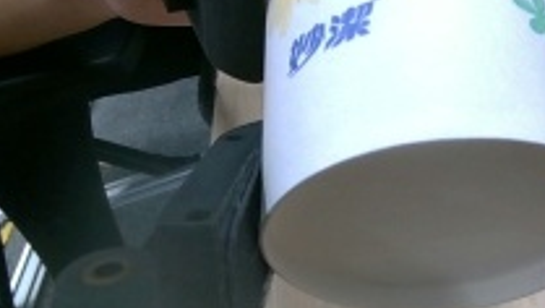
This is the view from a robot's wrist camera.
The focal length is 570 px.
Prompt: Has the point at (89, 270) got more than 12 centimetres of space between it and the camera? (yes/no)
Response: No.

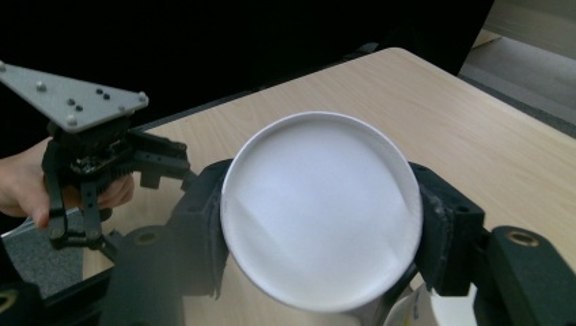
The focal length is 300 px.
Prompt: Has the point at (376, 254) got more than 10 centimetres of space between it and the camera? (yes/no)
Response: No.

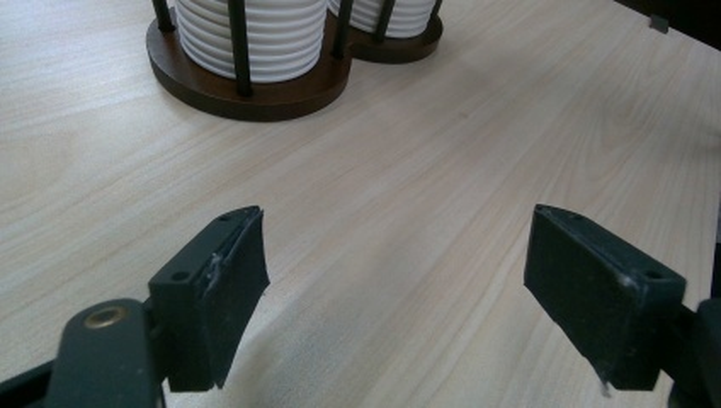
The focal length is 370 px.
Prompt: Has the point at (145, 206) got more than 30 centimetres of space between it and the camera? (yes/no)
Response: No.

